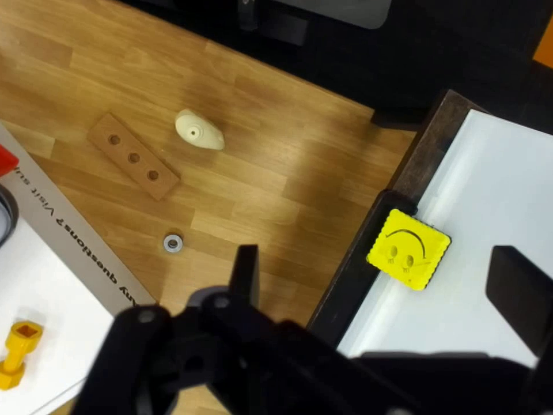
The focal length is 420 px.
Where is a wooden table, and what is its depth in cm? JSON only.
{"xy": [273, 190], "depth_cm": 55.6}
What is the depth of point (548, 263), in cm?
29.9
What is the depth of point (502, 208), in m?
0.325
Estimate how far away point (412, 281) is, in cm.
33.7
